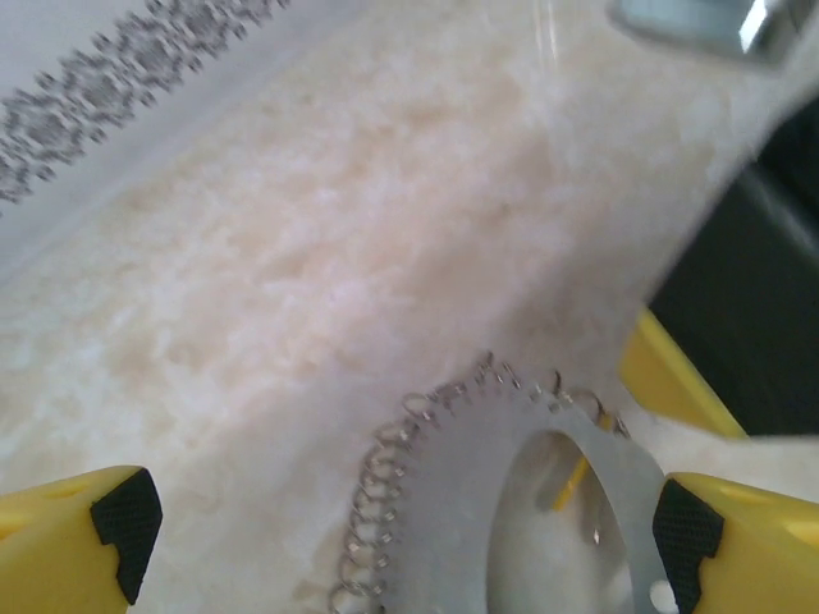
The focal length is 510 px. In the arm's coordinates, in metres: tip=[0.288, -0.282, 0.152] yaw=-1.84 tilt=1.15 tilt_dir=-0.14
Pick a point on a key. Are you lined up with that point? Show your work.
Key: pixel (576, 477)
Going straight down, the gripper lands at: (503, 606)
Error right in the image ≈ 0.037 m
Error up in the image ≈ 0.047 m
Image right, in the arm's axes = (cos(yaw), sin(yaw)) = (cos(-1.84), sin(-1.84)) = (-0.266, -0.964)
Image up, in the arm's axes = (-sin(yaw), cos(yaw)) = (0.964, -0.266)
Move = error right × image right + error up × image up = 0.037 × (-0.266, -0.964) + 0.047 × (0.964, -0.266) = (0.035, -0.048) m
New position = tip + move = (0.288, -0.282) + (0.035, -0.048) = (0.323, -0.330) m
Length of the move = √(0.035² + (-0.048)²) = 0.059 m
Lined up (within 0.02 m)? 0.059 ≥ 0.02, so no
